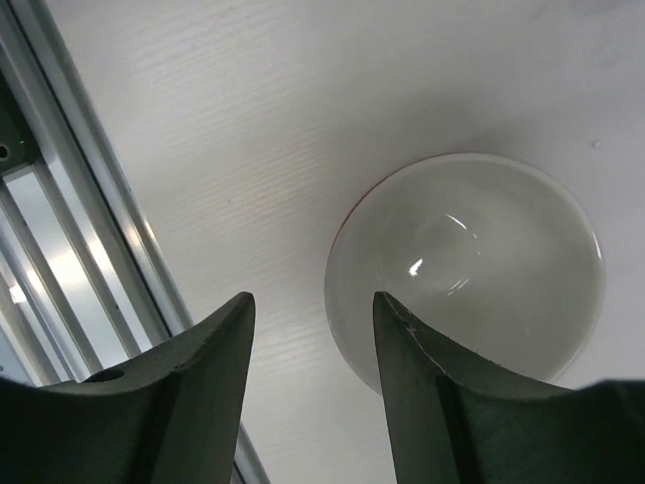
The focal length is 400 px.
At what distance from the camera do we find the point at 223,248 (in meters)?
0.242

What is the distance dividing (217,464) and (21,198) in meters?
0.227

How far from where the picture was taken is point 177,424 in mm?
68

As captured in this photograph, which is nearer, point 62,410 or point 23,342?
point 62,410

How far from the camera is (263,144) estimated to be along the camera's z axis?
0.746 feet

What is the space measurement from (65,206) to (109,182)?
0.032 m

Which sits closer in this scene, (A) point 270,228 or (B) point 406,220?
(B) point 406,220

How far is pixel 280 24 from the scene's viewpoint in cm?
21.4

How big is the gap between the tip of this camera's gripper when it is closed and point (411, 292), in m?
0.097

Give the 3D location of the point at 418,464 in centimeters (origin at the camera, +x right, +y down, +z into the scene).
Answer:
(2.0, 4.6, 8.3)

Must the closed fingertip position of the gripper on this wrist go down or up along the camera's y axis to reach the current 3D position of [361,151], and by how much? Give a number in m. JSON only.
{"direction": "up", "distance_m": 0.074}

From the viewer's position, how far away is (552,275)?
0.172 m

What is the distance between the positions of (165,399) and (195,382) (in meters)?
0.015

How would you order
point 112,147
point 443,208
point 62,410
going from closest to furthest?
point 62,410 < point 443,208 < point 112,147

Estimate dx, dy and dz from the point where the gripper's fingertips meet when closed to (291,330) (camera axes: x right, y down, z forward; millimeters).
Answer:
(-16, 34, 102)

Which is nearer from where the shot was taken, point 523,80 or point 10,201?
point 523,80

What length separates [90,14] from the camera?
8.53 inches

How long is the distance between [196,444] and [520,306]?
0.528 ft

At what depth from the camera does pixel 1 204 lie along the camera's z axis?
0.239 m

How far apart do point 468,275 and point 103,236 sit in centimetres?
21.7

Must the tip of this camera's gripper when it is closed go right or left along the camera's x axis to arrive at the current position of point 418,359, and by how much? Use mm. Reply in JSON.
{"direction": "right", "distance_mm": 25}

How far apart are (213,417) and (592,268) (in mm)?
150

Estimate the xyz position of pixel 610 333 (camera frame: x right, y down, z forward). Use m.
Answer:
(0.178, 0.054, 0.241)

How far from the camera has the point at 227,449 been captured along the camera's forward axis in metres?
0.105

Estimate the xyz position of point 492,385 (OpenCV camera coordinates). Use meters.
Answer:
(0.029, 0.024, 0.067)

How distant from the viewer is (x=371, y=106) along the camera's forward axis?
0.220m

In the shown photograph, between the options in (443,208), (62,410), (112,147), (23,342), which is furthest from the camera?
(23,342)
